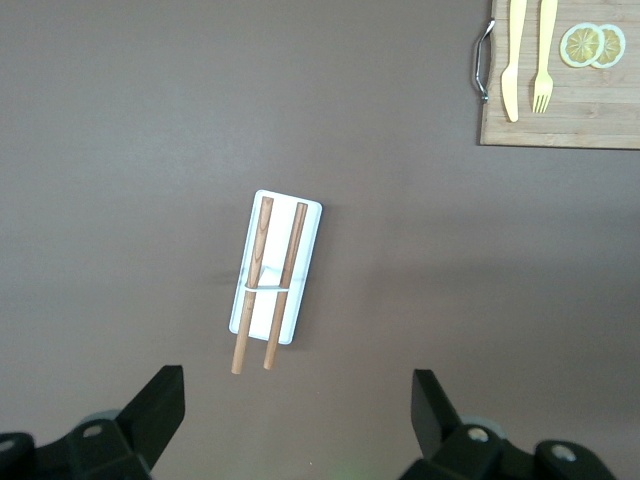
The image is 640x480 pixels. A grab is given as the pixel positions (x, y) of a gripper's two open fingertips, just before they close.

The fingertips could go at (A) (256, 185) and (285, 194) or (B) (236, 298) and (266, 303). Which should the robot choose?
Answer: B

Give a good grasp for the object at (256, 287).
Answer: [[236, 302], [295, 307]]

